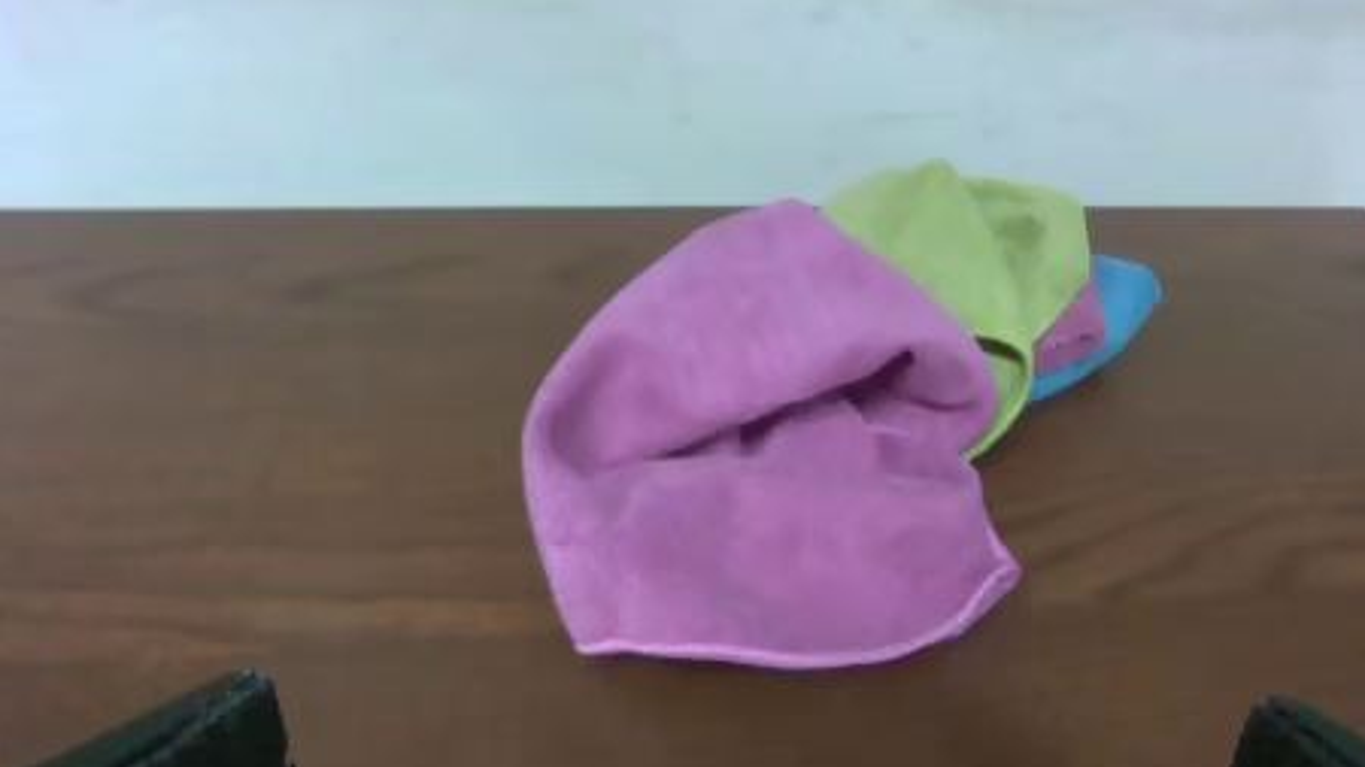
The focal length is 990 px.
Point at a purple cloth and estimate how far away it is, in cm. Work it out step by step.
Location: (759, 410)
Edges: (526, 469), (993, 411)
Size in the image = √((993 - 526)² + (469 - 411)²) = 471 px
Real size ≈ 17.2 cm
Distance from the camera = focal length · real size / size in the image = 990 · 17.2 / 471 = 36.2 cm
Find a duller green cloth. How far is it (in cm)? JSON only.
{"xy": [984, 234], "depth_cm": 43.9}
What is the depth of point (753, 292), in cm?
37.3
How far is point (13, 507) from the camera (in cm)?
36.0
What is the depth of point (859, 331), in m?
0.357
